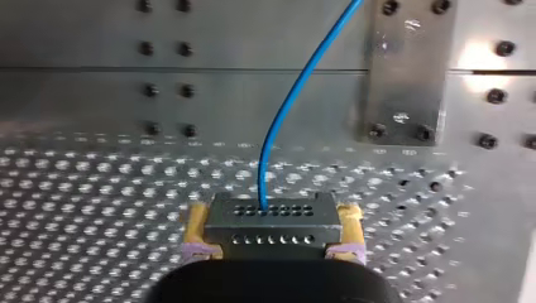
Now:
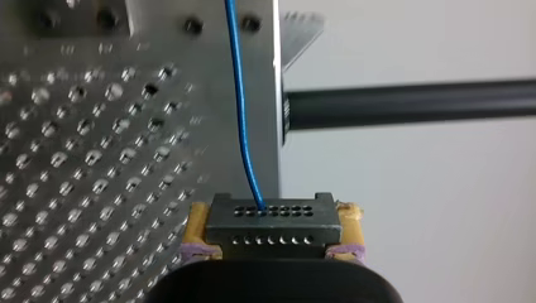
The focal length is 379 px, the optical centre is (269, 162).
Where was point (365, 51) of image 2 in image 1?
out of view
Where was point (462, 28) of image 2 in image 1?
out of view
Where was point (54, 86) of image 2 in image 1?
[361, 175]
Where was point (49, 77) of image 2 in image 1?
[359, 168]
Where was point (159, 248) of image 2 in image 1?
out of view
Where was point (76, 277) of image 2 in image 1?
out of view
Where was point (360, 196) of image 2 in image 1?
out of view
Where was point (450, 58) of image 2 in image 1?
out of view
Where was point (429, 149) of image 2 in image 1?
out of view
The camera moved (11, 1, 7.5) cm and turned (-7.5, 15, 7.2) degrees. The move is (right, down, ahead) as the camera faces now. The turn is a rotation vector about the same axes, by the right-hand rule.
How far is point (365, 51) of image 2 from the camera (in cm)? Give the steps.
In image 1: out of view, so can't triangulate
Depth ≈ 25.8 cm
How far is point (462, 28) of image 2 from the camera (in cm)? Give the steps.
In image 1: out of view, so can't triangulate
Depth ≈ 25.8 cm
